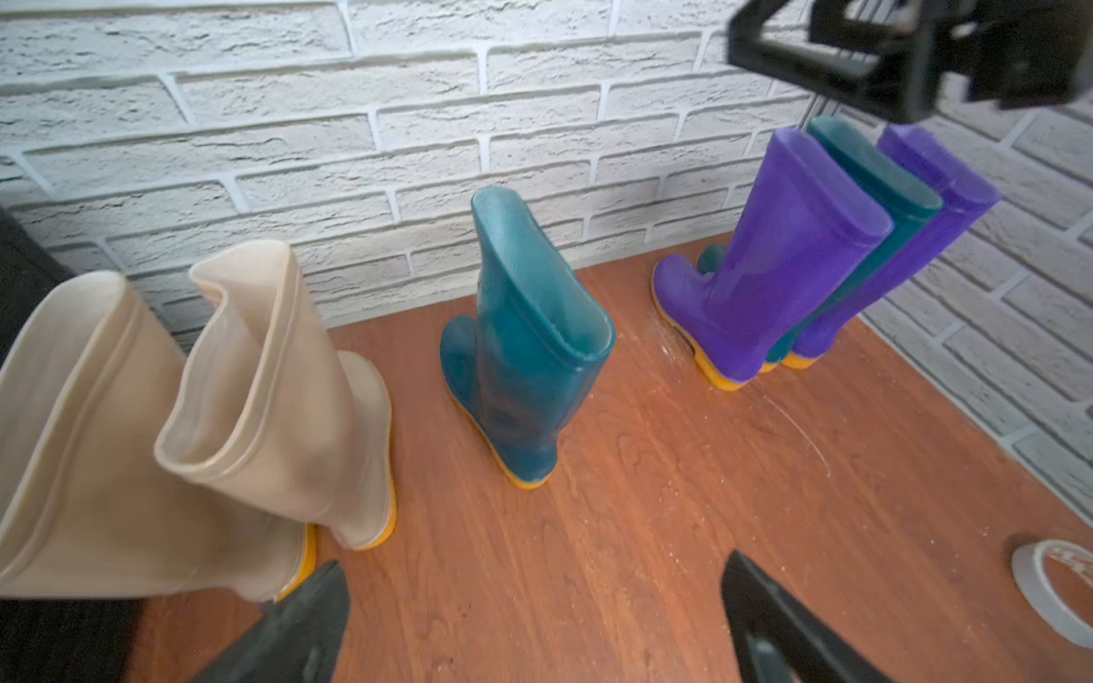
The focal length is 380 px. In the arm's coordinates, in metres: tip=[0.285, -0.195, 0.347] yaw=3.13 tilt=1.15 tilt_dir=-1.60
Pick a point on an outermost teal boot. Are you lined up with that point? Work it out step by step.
Outermost teal boot: at (521, 359)
Going straight down, the gripper lands at: (522, 654)
Offset right in the image ≈ -0.007 m
Offset up in the image ≈ 0.144 m
Image right, in the arm's axes = (cos(yaw), sin(yaw)) = (cos(3.13), sin(3.13)) = (-1.000, 0.012)
Image up, in the arm's axes = (-sin(yaw), cos(yaw)) = (-0.012, -1.000)
Move = offset right * image right + offset up * image up = -0.007 * (-1.000, 0.012) + 0.144 * (-0.012, -1.000) = (0.005, -0.144) m
New position = tip + move = (0.285, -0.195) + (0.005, -0.144) = (0.290, -0.339) m
Distance to move = sqrt(0.005^2 + (-0.144)^2) = 0.144 m
Lined up (within 0.02 m)? 0.144 >= 0.02, so no
